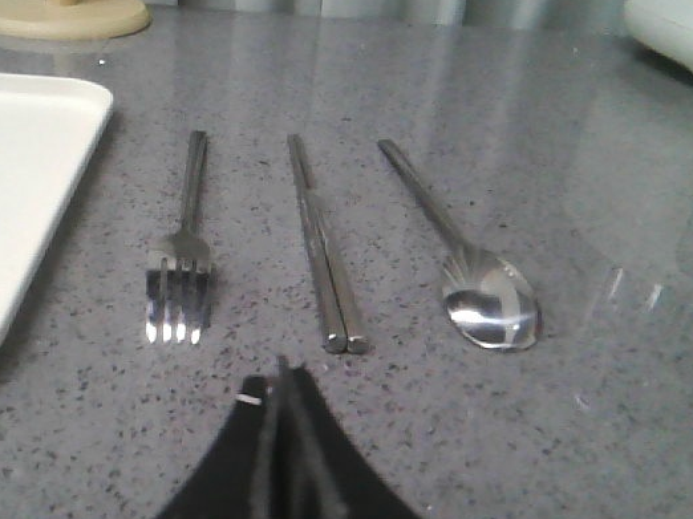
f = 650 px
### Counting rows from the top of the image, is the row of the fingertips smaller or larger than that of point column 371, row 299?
Larger

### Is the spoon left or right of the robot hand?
Right

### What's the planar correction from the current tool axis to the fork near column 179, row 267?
Left by 3.7 centimetres, down by 2.3 centimetres

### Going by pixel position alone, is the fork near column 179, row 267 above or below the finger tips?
Above

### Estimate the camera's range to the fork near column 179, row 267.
24.4 centimetres

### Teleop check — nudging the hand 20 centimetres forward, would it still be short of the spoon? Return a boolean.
False

